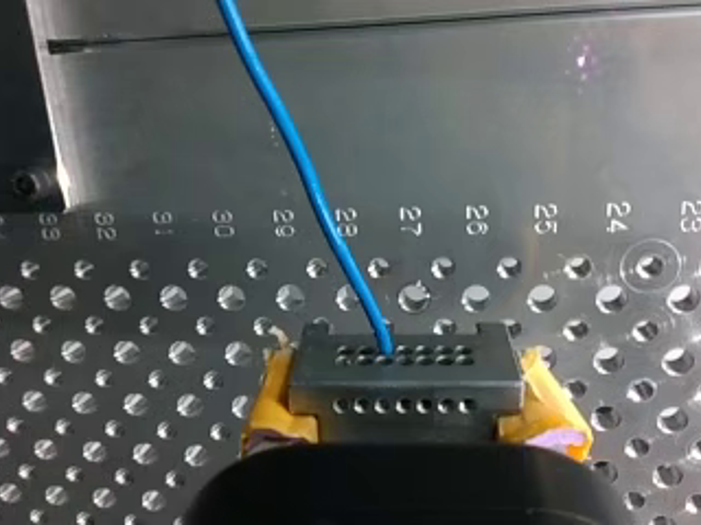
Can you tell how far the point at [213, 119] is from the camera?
20.3 cm
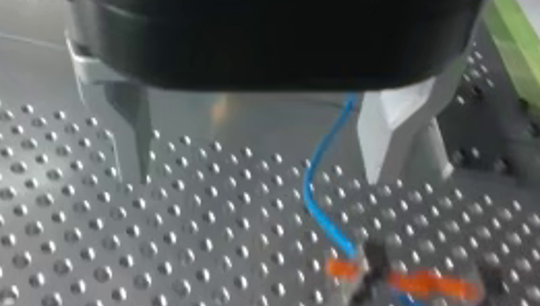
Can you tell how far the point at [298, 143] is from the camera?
42.1 cm
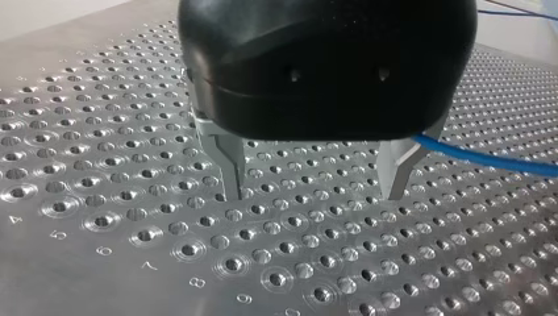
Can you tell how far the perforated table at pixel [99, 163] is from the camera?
20.7 cm
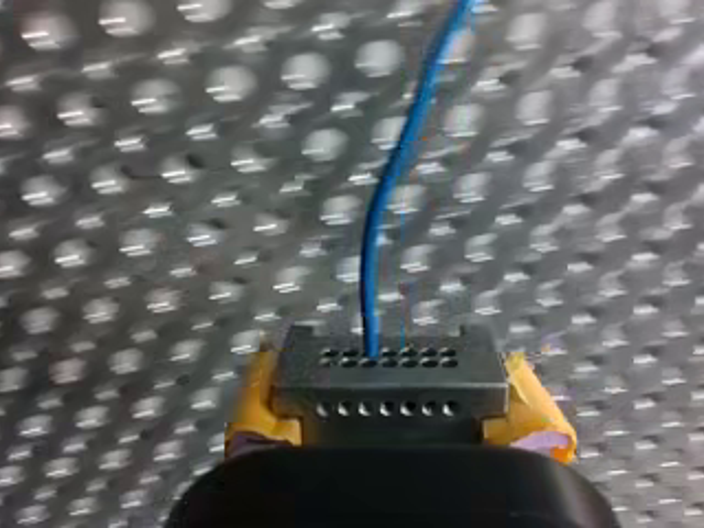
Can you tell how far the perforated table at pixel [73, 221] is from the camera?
19.7 cm
